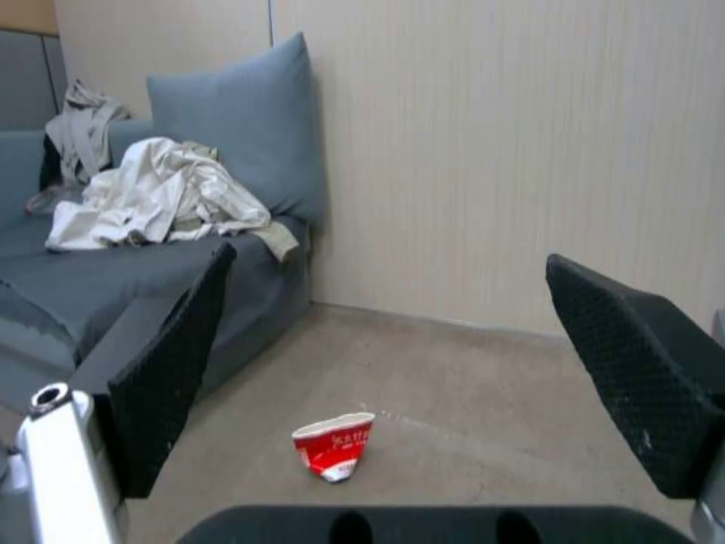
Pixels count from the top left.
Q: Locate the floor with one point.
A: x=468, y=401
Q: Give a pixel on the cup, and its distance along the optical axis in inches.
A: x=334, y=446, 28 in
